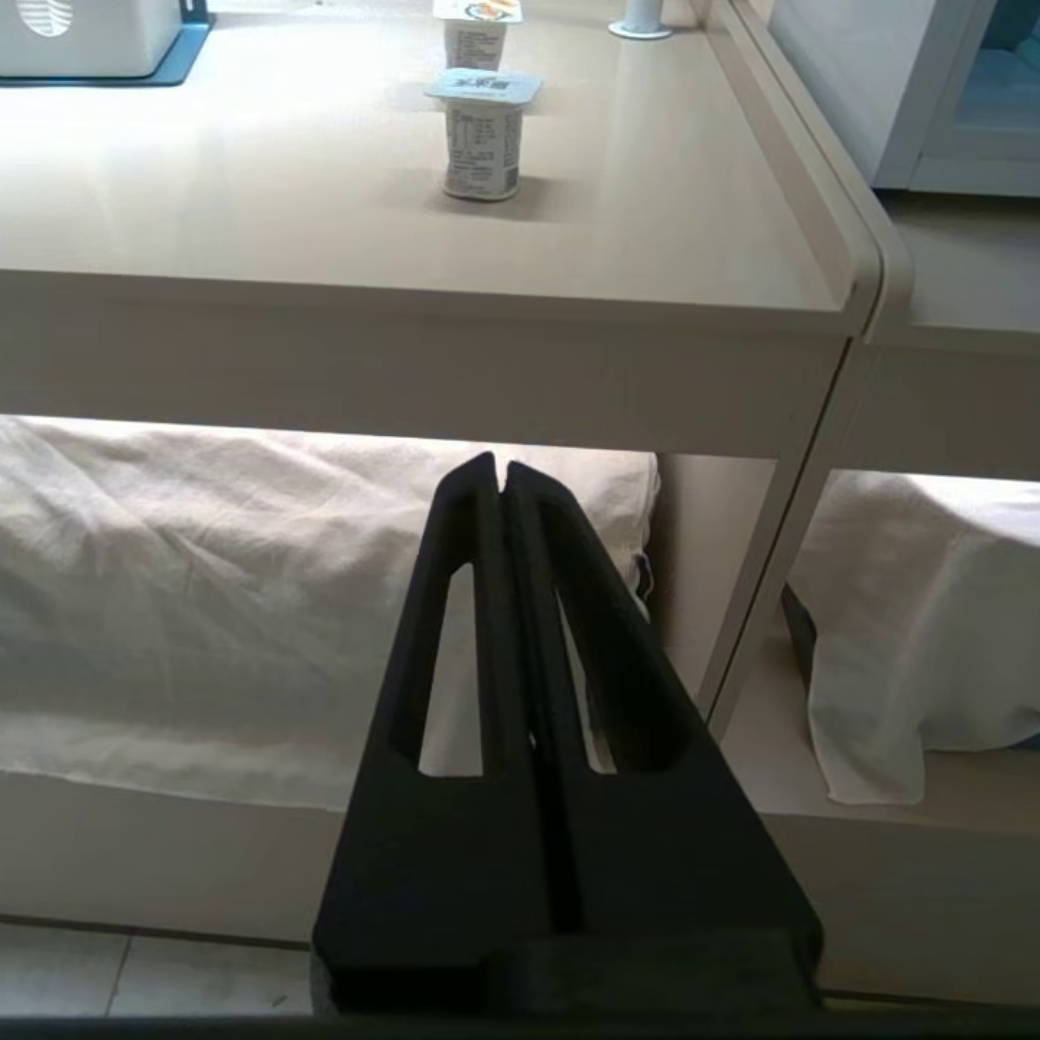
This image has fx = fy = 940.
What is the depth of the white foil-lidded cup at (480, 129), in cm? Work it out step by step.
Actual span ≈ 7.1 cm
Edge pixels: (476, 200), (485, 71)
Span in pixels = sqrt((485 - 476)^2 + (200 - 71)^2) = 129 px
Distance = focal length * actual span / span in pixels = 940 * 7.1 / 129 = 51.7 cm
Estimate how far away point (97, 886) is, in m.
1.037
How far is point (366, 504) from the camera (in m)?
0.818
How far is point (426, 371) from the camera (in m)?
0.521
